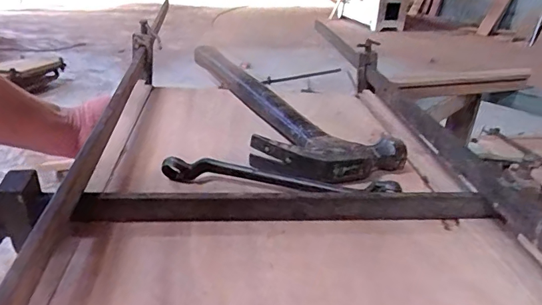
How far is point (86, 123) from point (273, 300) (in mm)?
380

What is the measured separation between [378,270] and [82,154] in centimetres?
22.0

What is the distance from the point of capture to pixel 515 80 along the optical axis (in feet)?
2.51

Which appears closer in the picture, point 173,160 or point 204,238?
point 204,238

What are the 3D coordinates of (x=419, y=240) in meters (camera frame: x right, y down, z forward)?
(0.108, 0.064, 0.321)

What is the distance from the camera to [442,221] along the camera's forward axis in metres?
0.34

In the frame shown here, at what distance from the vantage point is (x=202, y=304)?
9.99 inches

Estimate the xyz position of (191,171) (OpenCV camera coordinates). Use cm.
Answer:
(-6.6, 1.6, 36.5)

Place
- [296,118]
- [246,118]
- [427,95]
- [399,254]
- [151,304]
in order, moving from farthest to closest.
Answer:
[427,95] > [246,118] > [296,118] > [399,254] > [151,304]

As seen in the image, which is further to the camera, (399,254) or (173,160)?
(173,160)

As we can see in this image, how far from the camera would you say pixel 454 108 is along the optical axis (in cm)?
76.5

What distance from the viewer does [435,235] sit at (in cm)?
32.9

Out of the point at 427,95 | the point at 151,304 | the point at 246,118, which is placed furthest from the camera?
the point at 427,95

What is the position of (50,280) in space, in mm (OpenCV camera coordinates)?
(-130, 75, 260)

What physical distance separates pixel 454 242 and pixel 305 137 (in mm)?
161

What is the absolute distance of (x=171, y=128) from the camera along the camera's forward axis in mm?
459

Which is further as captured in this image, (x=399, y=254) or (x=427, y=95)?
(x=427, y=95)

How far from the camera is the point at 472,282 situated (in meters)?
0.28

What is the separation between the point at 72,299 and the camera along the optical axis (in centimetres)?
25.1

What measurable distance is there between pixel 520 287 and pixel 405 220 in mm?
88

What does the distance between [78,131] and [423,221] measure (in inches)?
16.01

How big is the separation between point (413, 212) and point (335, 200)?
0.210ft

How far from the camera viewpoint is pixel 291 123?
445 millimetres
